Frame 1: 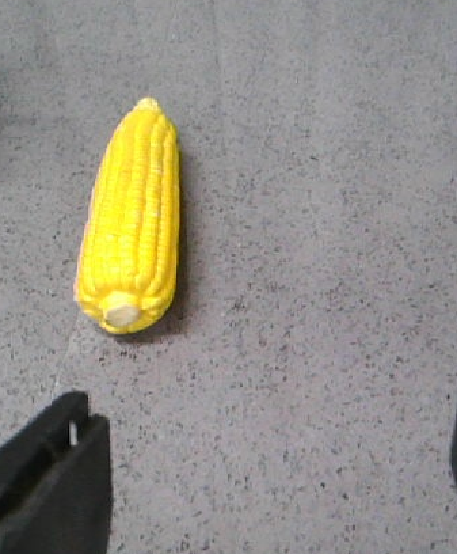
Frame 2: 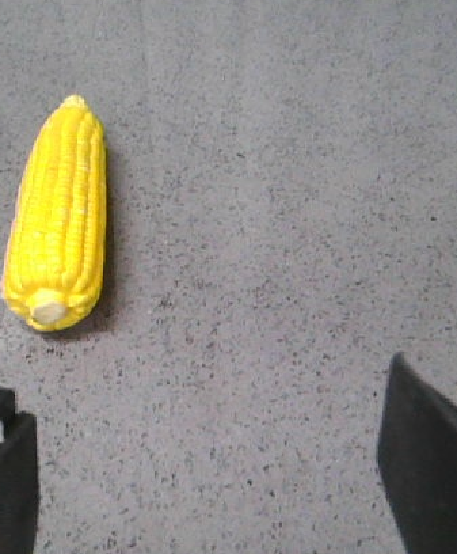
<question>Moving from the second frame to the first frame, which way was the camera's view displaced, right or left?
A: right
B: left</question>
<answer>B</answer>
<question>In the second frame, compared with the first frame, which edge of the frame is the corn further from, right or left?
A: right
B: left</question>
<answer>A</answer>
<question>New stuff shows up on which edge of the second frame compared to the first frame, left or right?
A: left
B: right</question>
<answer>B</answer>
